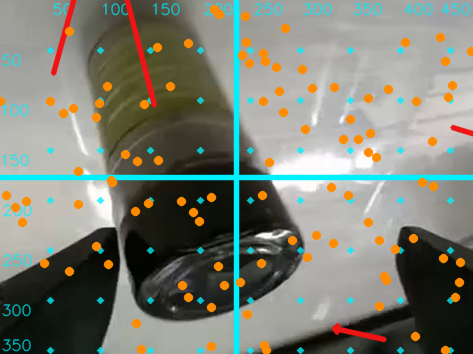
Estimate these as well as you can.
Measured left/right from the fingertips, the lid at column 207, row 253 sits 1.4 cm to the left.
